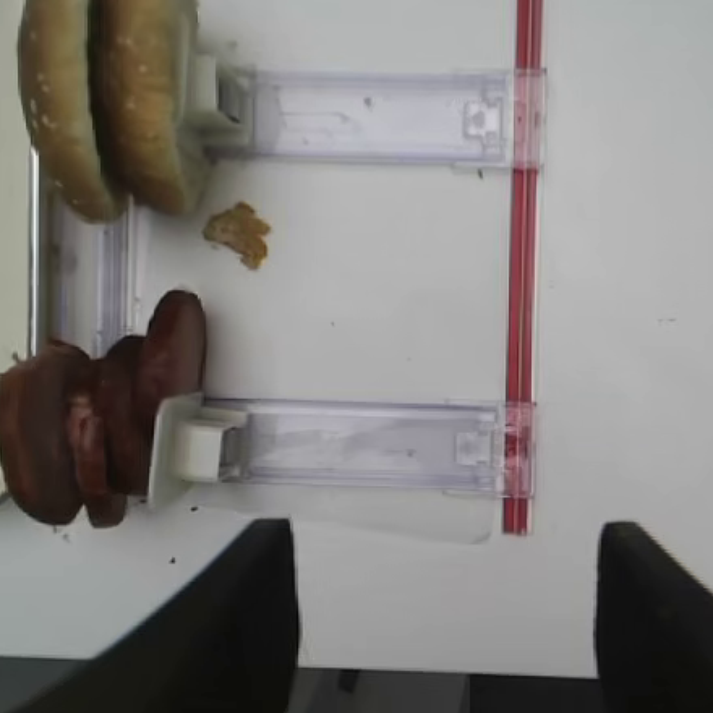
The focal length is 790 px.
distance from fingertips to the patties seen at x=96, y=425:
0.186 meters.
